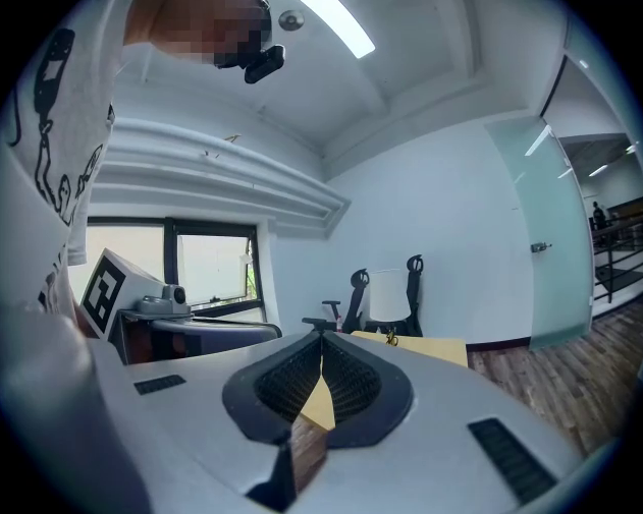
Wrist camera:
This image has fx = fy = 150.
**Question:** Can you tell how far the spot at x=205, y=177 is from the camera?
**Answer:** 104.3 cm

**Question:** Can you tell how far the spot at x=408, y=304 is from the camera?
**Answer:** 51.1 cm

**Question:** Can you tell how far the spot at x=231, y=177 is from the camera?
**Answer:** 111.6 cm

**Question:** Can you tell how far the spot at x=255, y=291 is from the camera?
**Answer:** 166.5 cm

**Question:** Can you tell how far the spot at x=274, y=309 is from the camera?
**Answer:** 151.4 cm

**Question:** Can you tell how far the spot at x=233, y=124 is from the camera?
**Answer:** 131.6 cm

